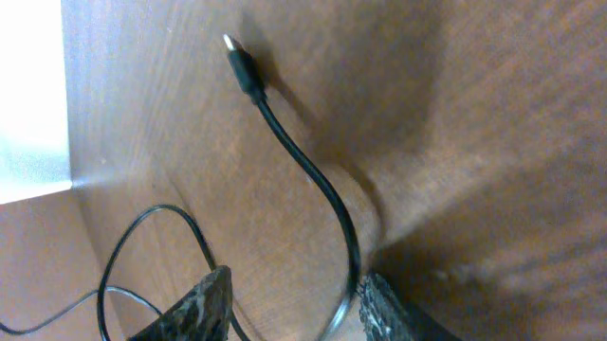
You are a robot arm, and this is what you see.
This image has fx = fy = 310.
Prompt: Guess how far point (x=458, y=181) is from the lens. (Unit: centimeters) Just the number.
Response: 7.3

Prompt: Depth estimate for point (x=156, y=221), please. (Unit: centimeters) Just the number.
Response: 26.5

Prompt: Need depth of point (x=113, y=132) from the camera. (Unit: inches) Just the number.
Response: 12.1

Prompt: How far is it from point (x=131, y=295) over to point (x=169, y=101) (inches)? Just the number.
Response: 14.4

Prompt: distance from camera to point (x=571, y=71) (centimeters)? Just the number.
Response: 5.5

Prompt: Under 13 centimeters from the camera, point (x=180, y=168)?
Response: No.

